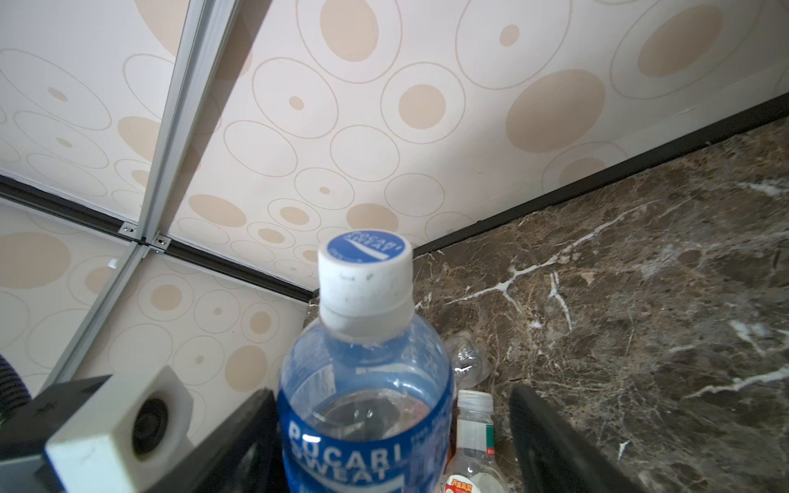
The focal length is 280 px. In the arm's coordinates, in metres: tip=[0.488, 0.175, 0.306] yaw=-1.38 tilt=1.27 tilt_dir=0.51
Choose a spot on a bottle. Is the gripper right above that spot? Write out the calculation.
Bottle: pixel (472, 475)
Going straight down, the gripper lands at: (616, 445)
Error right in the image ≈ -0.123 m
Error up in the image ≈ -0.018 m
Image right, in the arm's axes = (cos(yaw), sin(yaw)) = (cos(-1.38), sin(-1.38)) = (0.190, -0.982)
Image up, in the arm's axes = (-sin(yaw), cos(yaw)) = (0.982, 0.190)
Move = error right · image right + error up · image up = -0.123 · (0.190, -0.982) + (-0.018) · (0.982, 0.190) = (-0.041, 0.117) m
Target = tip + move = (0.488, 0.175) + (-0.041, 0.117) = (0.447, 0.292) m
Distance to move = √((-0.041)² + 0.117²) = 0.124 m
Lined up (within 0.02 m)? 0.124 ≥ 0.02, so no
